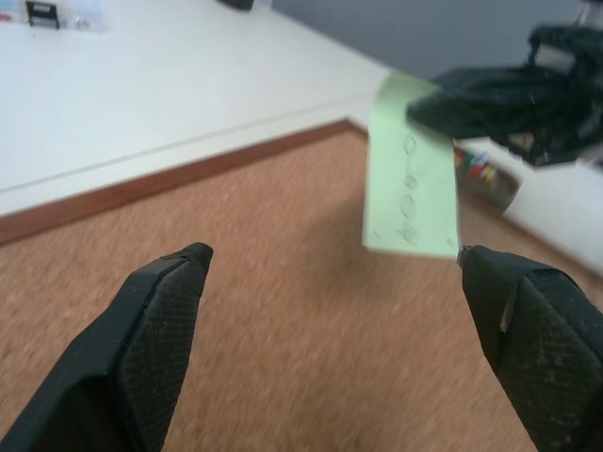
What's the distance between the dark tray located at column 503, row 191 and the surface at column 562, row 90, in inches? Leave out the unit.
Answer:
6.9
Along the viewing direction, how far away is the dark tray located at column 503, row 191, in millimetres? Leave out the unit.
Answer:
339
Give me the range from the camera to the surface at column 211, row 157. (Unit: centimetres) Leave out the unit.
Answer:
26.4
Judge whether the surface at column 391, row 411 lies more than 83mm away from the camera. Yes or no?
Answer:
yes
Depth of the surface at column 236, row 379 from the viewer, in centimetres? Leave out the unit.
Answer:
14.9
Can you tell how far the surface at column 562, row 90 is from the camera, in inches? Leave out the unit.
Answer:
7.0
